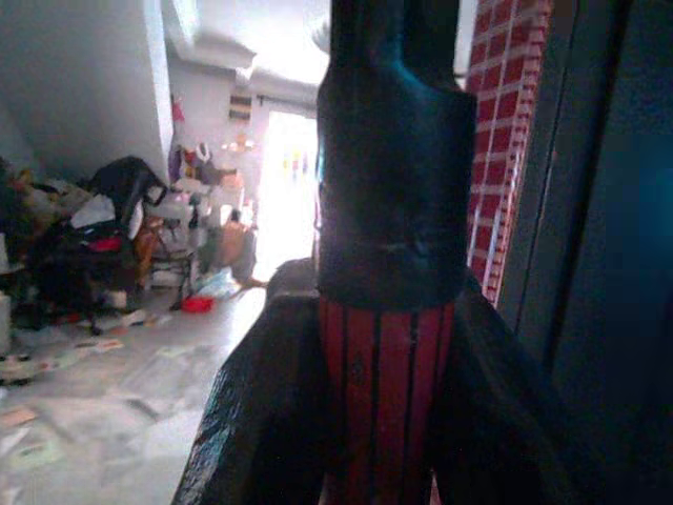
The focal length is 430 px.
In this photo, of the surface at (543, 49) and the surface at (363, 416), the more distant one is the surface at (543, 49).
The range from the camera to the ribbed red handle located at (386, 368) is 60 mm.
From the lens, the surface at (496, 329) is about 64 mm away.
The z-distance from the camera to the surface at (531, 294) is 620 mm.
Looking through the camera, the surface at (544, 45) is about 591 mm away.
